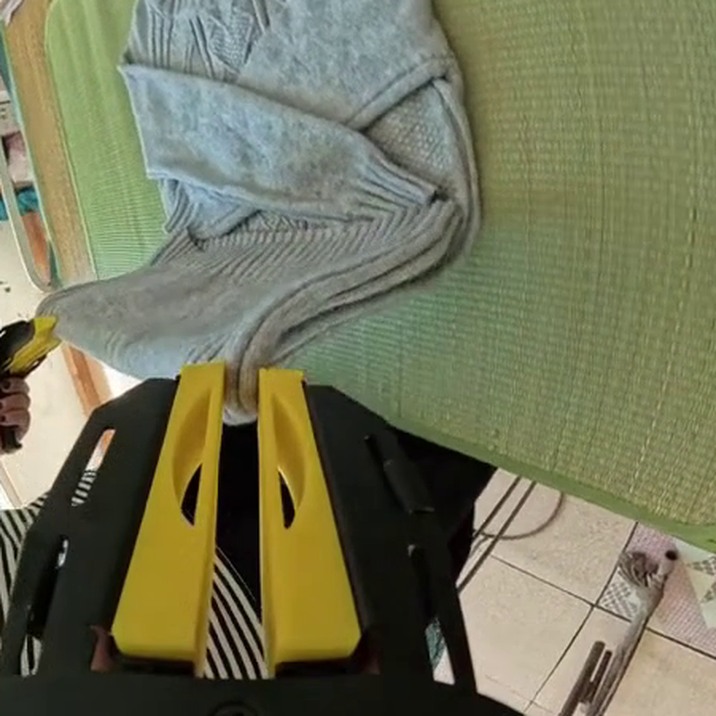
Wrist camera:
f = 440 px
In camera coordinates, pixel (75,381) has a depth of 2.913 meters.
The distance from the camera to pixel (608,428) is 0.316 meters.
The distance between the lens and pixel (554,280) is 0.310 meters.
